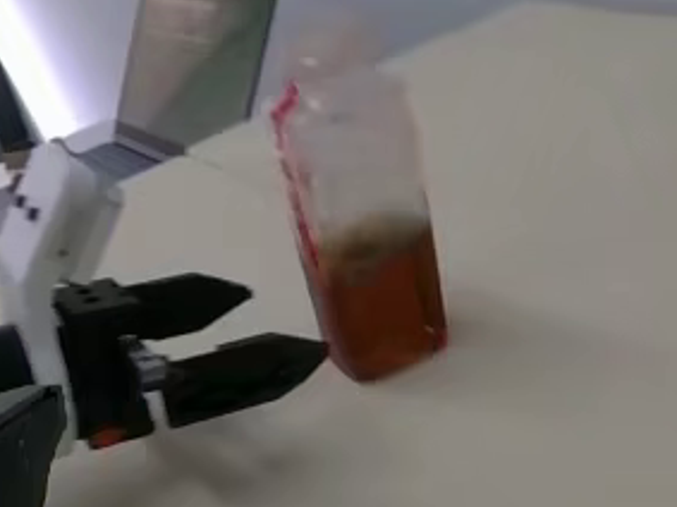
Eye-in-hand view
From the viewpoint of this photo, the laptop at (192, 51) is 120 cm away.
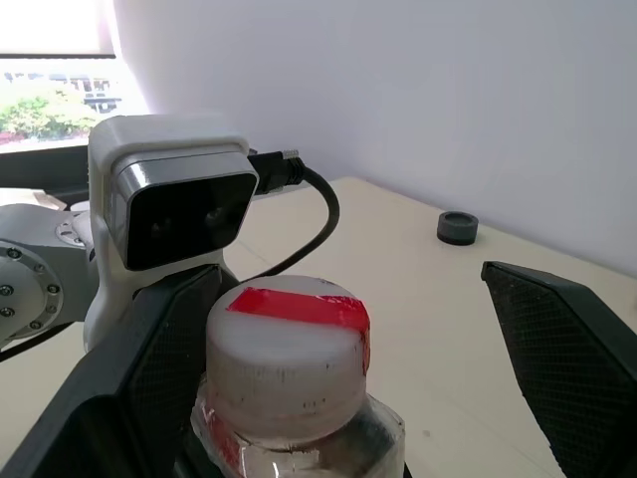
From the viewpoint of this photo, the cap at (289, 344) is 8 cm away.
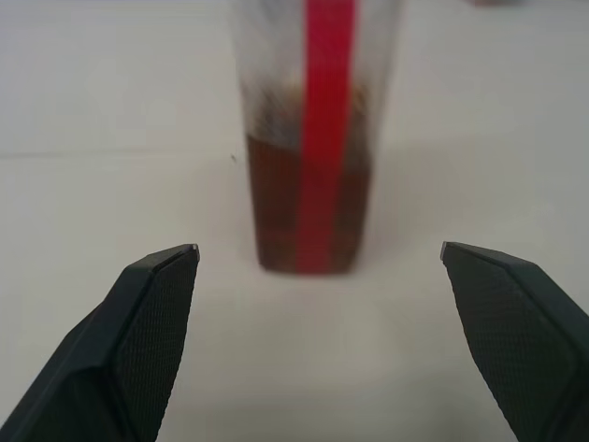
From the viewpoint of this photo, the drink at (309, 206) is 13 cm away.
